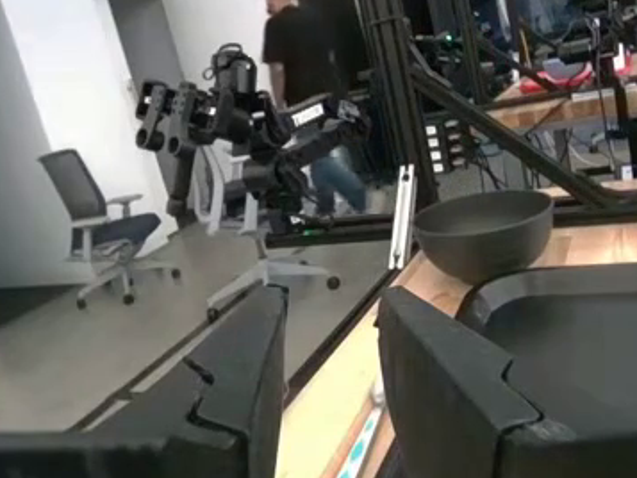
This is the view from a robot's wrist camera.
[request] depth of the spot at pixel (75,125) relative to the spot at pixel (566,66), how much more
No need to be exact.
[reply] 225 cm
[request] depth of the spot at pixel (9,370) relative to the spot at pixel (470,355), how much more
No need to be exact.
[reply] 296 cm
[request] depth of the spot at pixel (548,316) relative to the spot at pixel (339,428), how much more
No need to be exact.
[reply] 8 cm
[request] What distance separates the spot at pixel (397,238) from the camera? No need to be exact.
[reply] 77 cm
